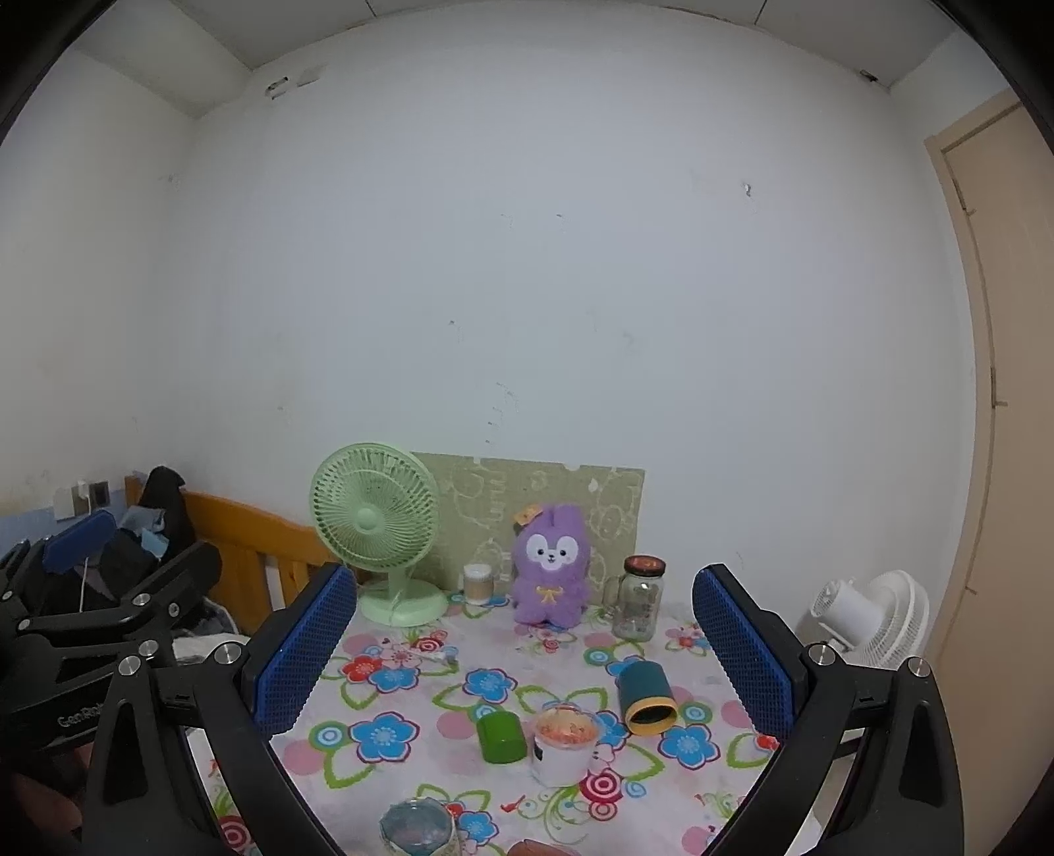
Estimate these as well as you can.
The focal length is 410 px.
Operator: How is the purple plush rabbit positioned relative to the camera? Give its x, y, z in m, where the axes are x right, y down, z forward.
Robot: (0.047, 0.208, 0.677)
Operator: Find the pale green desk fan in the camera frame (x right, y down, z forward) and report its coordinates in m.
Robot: (-0.221, 0.115, 0.575)
